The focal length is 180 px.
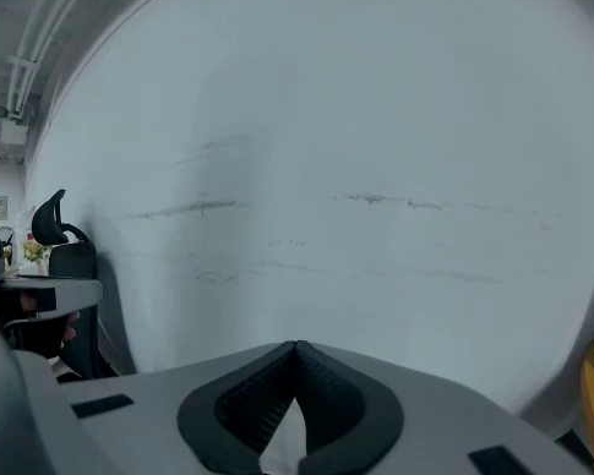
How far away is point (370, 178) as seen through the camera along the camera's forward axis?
9.63 inches

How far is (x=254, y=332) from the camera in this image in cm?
31.2

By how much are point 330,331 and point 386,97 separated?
37.4 cm

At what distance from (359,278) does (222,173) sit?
0.921 ft

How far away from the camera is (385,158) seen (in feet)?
0.778

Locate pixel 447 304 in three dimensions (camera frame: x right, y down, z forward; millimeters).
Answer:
(233, 98, 227)

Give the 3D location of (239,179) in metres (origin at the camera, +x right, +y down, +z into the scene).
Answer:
(-0.094, -0.096, 0.293)

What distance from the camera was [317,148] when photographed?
259 mm

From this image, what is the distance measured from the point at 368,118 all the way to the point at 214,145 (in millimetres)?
253

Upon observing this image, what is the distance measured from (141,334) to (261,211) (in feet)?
1.798

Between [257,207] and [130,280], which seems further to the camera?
[130,280]

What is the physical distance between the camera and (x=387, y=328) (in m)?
0.253

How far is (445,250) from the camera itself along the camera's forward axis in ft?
0.737

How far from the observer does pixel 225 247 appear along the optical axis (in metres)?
0.310

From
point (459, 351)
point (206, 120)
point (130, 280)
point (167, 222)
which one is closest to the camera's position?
point (459, 351)

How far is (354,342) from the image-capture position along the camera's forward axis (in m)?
0.267

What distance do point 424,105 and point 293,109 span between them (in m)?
0.197

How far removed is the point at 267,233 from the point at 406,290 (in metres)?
0.229

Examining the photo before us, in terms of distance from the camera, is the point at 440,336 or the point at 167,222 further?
the point at 167,222

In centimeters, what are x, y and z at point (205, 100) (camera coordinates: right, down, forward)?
(-17.6, -26.8, 30.0)

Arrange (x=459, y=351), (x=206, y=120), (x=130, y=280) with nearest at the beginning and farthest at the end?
1. (x=459, y=351)
2. (x=206, y=120)
3. (x=130, y=280)

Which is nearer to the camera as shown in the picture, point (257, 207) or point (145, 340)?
point (257, 207)

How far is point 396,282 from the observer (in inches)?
9.68
